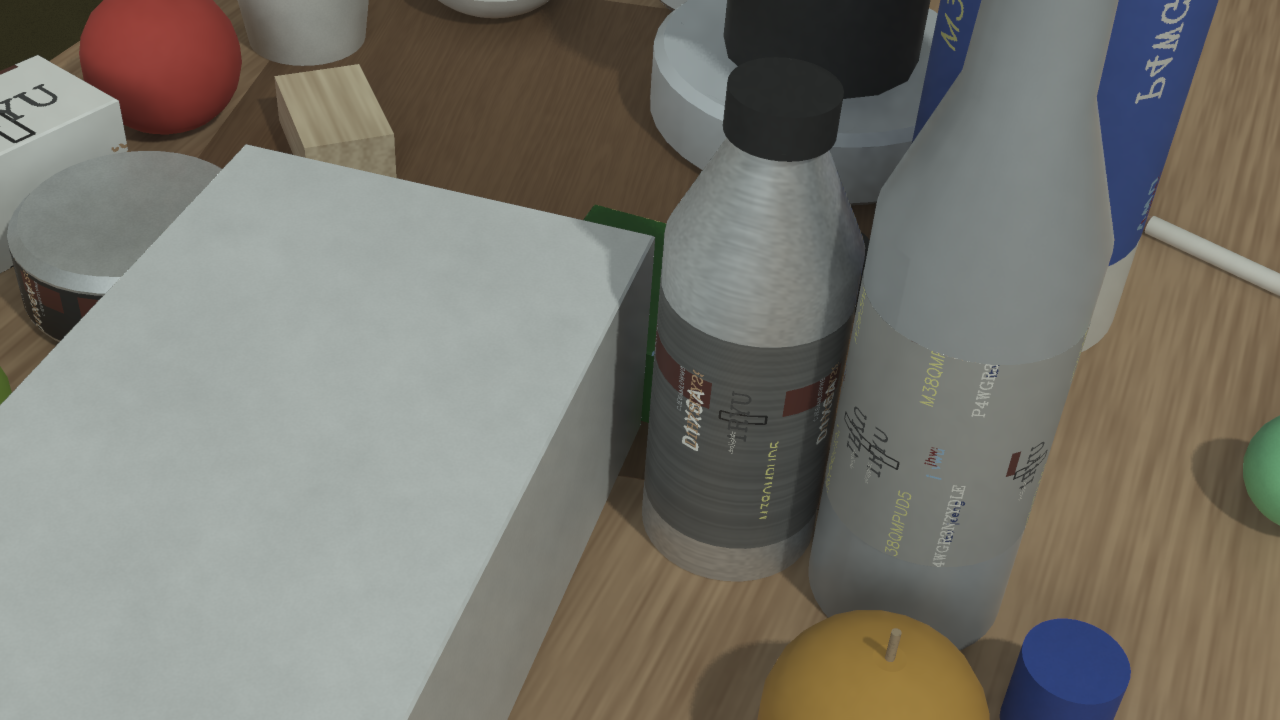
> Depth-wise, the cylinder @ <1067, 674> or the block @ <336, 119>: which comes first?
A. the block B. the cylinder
B. the cylinder
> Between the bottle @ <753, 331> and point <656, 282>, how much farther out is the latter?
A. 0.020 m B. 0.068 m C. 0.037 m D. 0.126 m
D. 0.126 m
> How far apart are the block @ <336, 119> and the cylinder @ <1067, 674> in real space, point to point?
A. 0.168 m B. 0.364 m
B. 0.364 m
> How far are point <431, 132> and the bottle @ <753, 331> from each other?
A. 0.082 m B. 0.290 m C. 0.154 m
B. 0.290 m
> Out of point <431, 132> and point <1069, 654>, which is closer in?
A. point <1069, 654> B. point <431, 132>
A. point <1069, 654>
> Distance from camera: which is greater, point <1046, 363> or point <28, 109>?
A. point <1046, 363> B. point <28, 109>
B. point <28, 109>
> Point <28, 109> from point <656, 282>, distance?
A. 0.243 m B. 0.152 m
A. 0.243 m
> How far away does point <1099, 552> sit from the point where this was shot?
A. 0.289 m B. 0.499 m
B. 0.499 m
